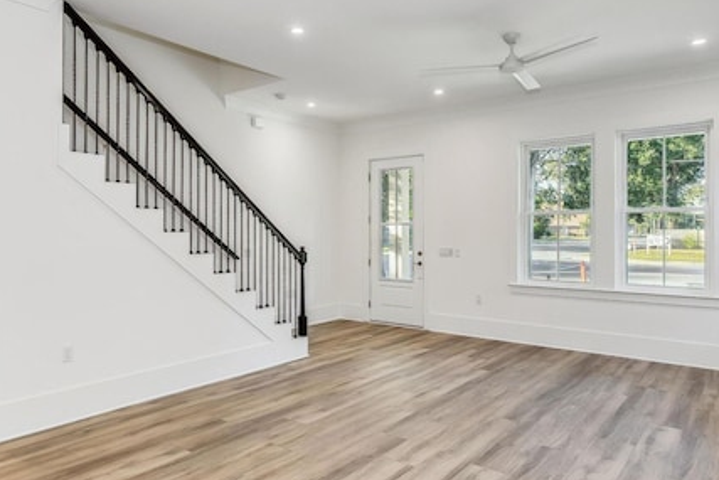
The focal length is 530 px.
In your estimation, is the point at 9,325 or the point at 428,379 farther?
the point at 428,379

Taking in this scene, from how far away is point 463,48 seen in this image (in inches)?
189

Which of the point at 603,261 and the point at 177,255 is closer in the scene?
the point at 177,255

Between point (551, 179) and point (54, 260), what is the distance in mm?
5451

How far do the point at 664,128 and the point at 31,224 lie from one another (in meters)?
6.02

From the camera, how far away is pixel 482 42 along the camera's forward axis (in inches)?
184

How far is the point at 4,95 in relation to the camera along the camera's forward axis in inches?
131

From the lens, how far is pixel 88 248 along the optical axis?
149 inches

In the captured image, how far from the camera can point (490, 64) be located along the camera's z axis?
17.3 feet

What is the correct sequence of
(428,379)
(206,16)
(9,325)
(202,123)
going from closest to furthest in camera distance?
(9,325)
(206,16)
(428,379)
(202,123)

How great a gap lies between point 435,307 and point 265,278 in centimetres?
243

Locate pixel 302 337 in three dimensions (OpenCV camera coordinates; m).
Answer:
(-0.63, 1.06, 5.72)

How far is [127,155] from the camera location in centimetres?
416

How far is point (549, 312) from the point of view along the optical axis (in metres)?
6.45

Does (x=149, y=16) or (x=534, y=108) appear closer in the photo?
(x=149, y=16)

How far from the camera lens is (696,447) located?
362 cm

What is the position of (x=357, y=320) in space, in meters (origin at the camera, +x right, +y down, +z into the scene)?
(-0.04, 1.21, 7.97)

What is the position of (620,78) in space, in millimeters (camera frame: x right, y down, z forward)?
(2755, -1724, 5823)

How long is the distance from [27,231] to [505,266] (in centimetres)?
525

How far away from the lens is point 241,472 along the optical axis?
9.96ft

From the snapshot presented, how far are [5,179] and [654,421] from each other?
4872 mm

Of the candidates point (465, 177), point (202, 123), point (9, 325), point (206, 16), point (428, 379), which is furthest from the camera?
point (465, 177)

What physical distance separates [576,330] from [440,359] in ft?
5.60
